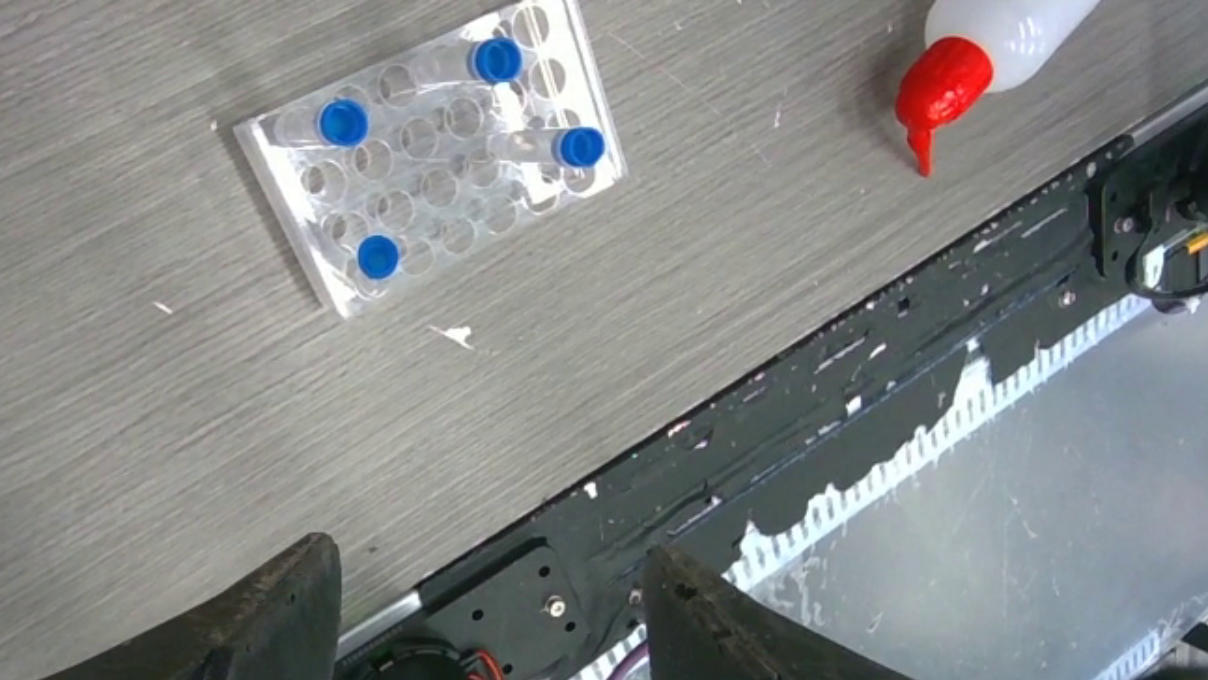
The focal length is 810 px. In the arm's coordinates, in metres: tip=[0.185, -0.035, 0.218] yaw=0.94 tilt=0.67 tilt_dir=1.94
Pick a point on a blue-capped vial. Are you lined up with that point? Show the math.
Blue-capped vial: at (527, 141)
Spot straight below the gripper: (296, 350)
Gap right in the picture ~ 0.092 m
Gap up in the picture ~ 0.081 m
Picture right, in the arm's axes = (cos(yaw), sin(yaw)) = (cos(0.94), sin(0.94)) = (0.590, 0.808)
Picture up, in the arm's axes = (-sin(yaw), cos(yaw)) = (-0.808, 0.590)
Move = gap right * picture right + gap up * picture up = 0.092 * (0.590, 0.808) + 0.081 * (-0.808, 0.590) = (-0.011, 0.122) m
New position = tip + move = (0.185, -0.035) + (-0.011, 0.122) = (0.174, 0.087) m
Length of the move = sqrt((-0.011)**2 + 0.122**2) = 0.122 m
Lined up (within 0.02 m)? 0.122 >= 0.02, so no
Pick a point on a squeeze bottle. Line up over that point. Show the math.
Squeeze bottle: at (994, 38)
Spot straight below the gripper: (296, 350)
Gap right in the picture ~ 0.321 m
Gap up in the picture ~ 0.130 m
Picture right, in the arm's axes = (cos(yaw), sin(yaw)) = (cos(0.94), sin(0.94)) = (0.590, 0.808)
Picture up, in the arm's axes = (-sin(yaw), cos(yaw)) = (-0.808, 0.590)
Move = gap right * picture right + gap up * picture up = 0.321 * (0.590, 0.808) + 0.130 * (-0.808, 0.590) = (0.084, 0.336) m
New position = tip + move = (0.185, -0.035) + (0.084, 0.336) = (0.269, 0.301) m
Length of the move = sqrt(0.084**2 + 0.336**2) = 0.346 m
Already lined up (within 0.02 m)? 0.346 >= 0.02, so no
